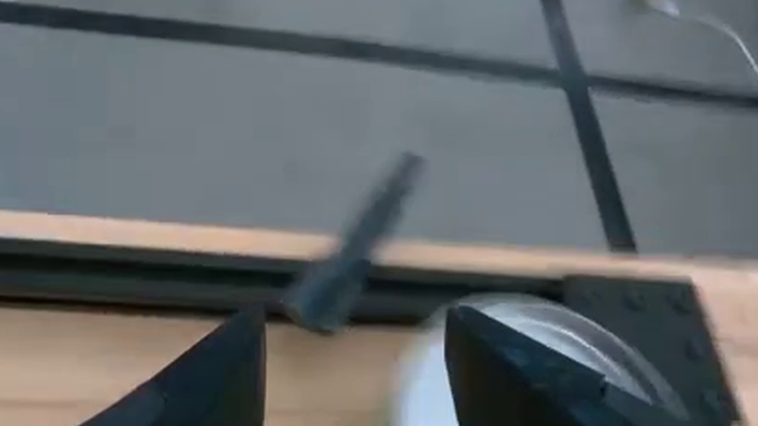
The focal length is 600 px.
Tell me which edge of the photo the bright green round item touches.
The round item touches the bottom edge, but it is whitish, not bright green.
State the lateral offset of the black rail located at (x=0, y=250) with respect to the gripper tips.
Roughly 0.123 m left.
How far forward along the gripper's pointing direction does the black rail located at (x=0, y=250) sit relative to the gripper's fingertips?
0.105 m ahead.
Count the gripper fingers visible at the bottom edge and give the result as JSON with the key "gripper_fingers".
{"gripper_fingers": 2}
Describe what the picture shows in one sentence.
A blurry close-up shows two dark gripper fingers near a dark, elongated object and a pale round item, over light wood with a black rail and grey panels crossed by black strips.
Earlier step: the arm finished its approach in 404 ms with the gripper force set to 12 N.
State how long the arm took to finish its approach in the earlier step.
404 ms
